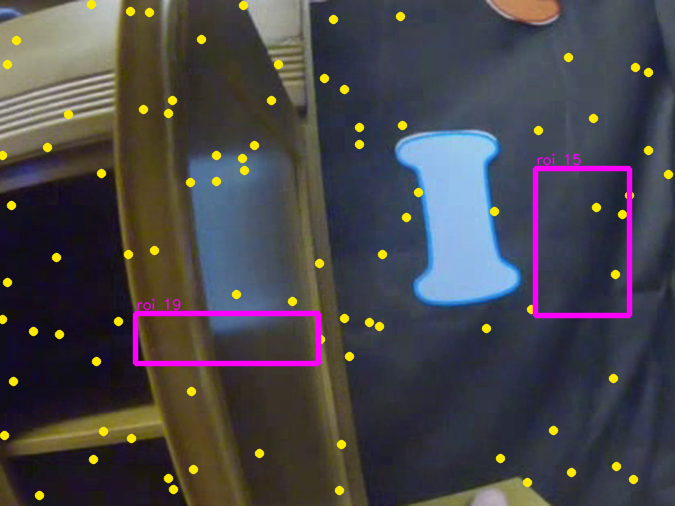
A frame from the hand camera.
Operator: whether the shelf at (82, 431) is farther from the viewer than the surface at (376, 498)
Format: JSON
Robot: {"result": false}
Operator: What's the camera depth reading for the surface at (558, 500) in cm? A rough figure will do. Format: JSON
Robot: {"result_cm": 85}
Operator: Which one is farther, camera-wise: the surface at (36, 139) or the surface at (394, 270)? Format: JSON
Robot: {"result": "surface at (394, 270)"}
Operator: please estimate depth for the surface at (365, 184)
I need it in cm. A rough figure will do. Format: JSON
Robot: {"result_cm": 79}
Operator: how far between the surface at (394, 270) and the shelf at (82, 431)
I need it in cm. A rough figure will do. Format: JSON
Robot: {"result_cm": 54}
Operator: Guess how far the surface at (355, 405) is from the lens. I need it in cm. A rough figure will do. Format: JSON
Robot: {"result_cm": 78}
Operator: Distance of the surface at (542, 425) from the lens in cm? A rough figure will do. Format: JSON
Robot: {"result_cm": 84}
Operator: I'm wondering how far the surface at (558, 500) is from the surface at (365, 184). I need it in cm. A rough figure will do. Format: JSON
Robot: {"result_cm": 77}
